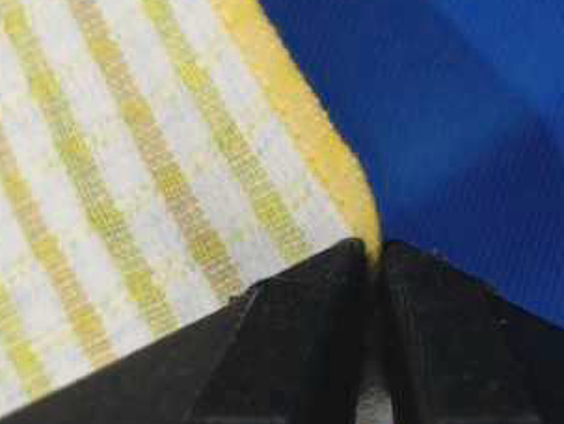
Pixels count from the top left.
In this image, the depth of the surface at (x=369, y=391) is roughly 15.1cm.
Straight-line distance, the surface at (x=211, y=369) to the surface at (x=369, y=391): 5.2cm.
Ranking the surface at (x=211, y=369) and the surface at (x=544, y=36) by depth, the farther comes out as the surface at (x=544, y=36).
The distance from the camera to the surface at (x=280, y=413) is 9.2cm.
